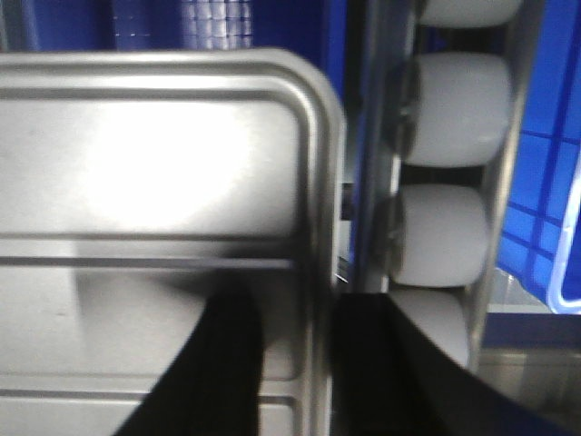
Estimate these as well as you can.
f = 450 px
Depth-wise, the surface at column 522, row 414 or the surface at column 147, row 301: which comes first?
the surface at column 522, row 414
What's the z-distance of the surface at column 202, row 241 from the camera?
11.0 cm
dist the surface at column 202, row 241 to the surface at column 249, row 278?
1.5 cm
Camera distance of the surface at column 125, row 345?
11.8 cm
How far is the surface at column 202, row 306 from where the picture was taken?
11.4 cm
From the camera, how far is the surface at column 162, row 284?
11.3 cm
